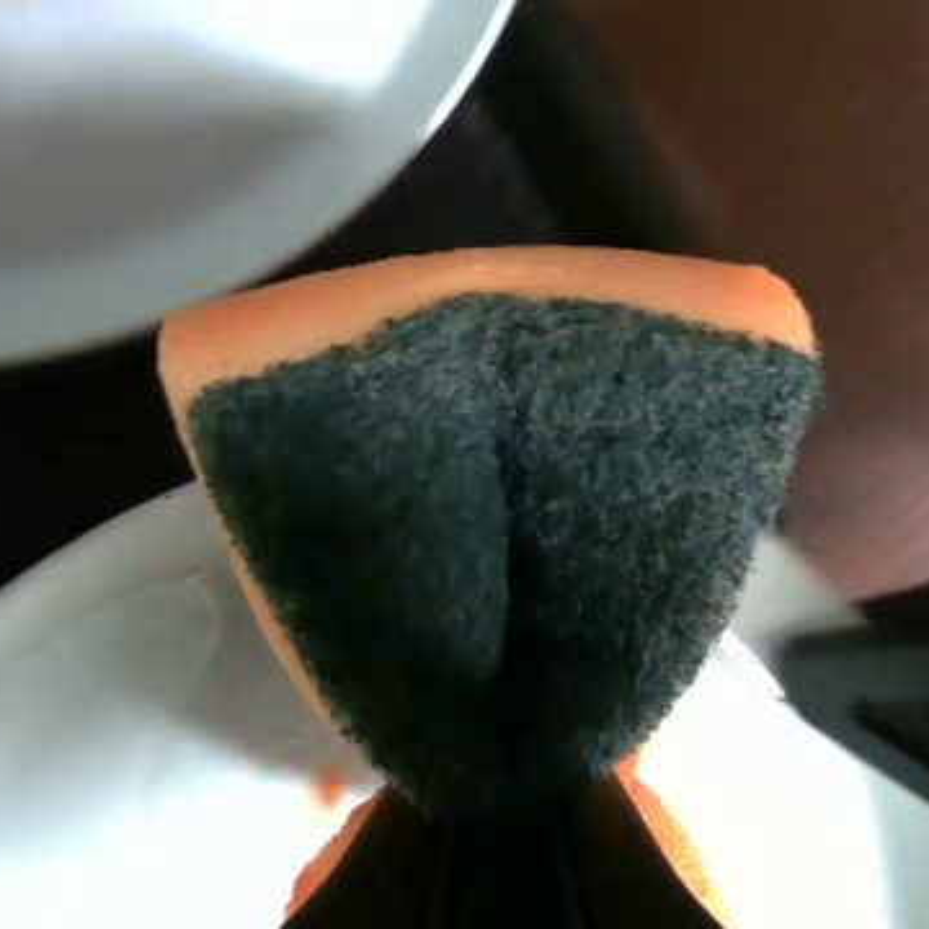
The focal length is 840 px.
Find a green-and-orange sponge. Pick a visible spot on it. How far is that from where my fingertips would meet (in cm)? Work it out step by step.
Where the fingertips would meet: at (493, 763), depth ≈ 9.5 cm
Green-and-orange sponge: at (509, 517), depth ≈ 6.7 cm
Ahead = object depth − fingertip depth = 6.7 − 9.5 = -2.8 cm
Right of the fingertips ≈ 0.2 cm
Down from the fingertips ≈ -3.0 cm
Distance = √(ahead² + right² + down²) = √((-2.8)² + 0.2² + (-3.0)²) = 4.1 cm
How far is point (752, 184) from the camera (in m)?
0.20
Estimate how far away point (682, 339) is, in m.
0.07
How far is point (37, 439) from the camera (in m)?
0.13
